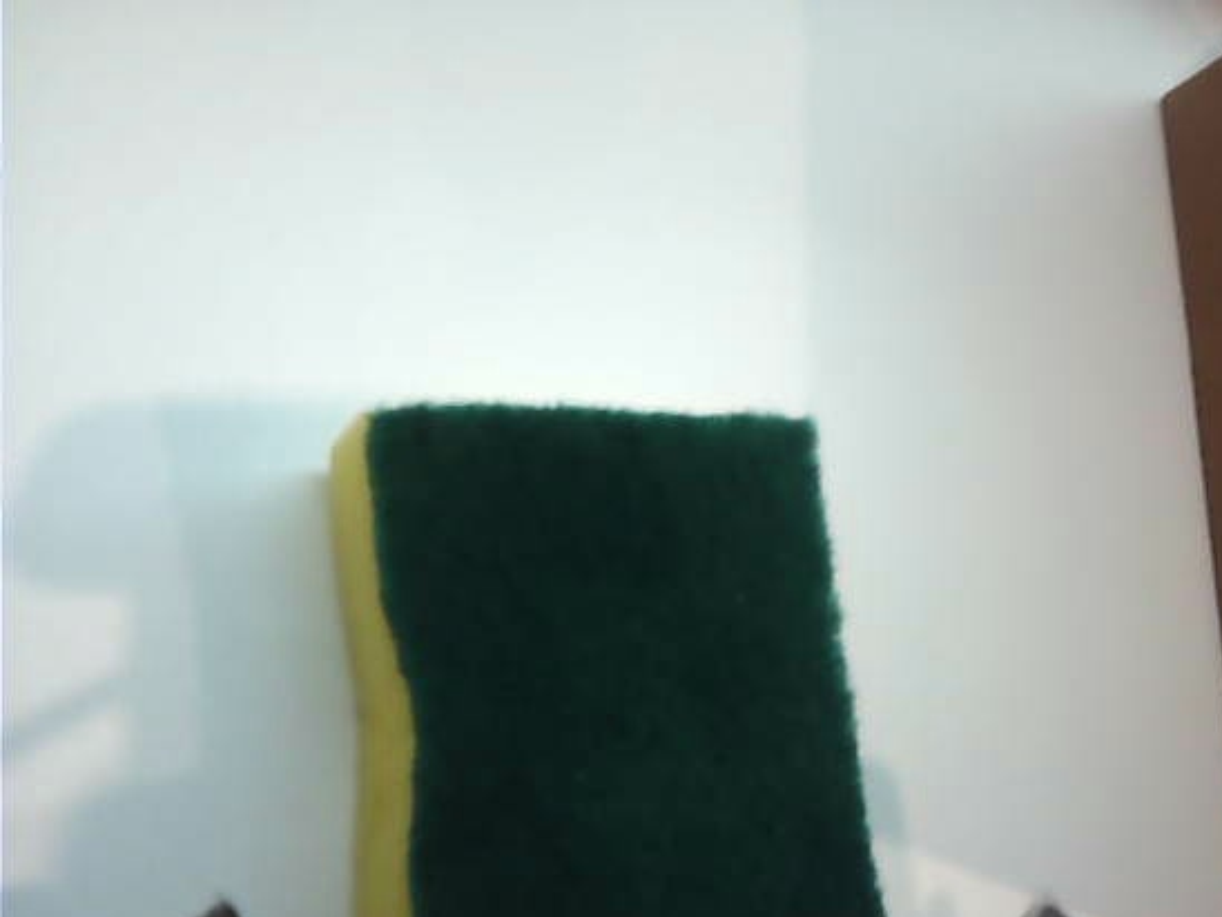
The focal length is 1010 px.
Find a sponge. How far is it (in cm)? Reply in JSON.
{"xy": [616, 860], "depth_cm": 12.8}
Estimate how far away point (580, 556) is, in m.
0.134
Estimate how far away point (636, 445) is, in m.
0.142
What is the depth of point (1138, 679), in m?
0.234
